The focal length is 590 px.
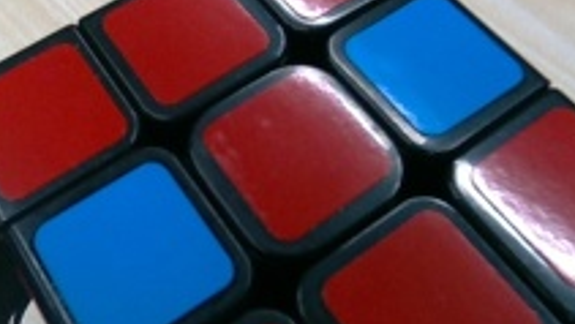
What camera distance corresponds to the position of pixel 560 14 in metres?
0.187

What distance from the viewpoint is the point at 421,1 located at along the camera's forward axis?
0.074 m

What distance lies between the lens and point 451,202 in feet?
0.217

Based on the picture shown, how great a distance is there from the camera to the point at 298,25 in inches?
2.79

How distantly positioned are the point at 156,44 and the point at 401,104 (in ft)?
0.095

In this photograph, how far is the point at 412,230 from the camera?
63mm

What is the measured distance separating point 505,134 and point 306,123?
2.2 cm

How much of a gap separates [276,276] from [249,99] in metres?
0.020

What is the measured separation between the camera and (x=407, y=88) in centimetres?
6.9

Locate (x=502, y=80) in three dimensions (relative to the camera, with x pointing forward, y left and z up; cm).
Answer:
(7.0, -2.4, 0.9)

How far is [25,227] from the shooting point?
0.192 feet

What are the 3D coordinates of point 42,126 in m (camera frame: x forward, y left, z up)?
(0.063, 0.027, 0.004)

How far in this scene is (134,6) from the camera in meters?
0.070

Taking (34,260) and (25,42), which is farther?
(25,42)

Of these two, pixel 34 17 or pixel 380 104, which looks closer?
pixel 380 104

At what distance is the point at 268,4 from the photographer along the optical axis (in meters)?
0.072

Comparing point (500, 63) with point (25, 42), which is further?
point (25, 42)

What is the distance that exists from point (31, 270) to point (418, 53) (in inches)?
1.93

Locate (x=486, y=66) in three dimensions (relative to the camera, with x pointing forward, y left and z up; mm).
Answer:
(71, -22, 11)
